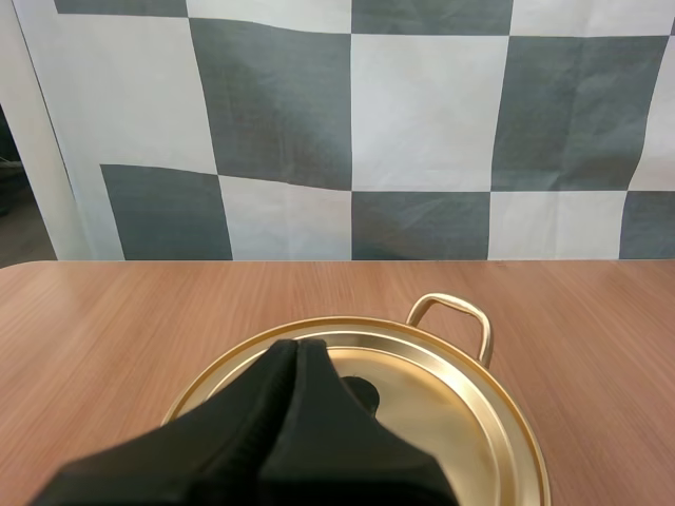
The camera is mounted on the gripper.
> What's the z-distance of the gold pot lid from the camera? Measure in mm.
That's 210 mm.
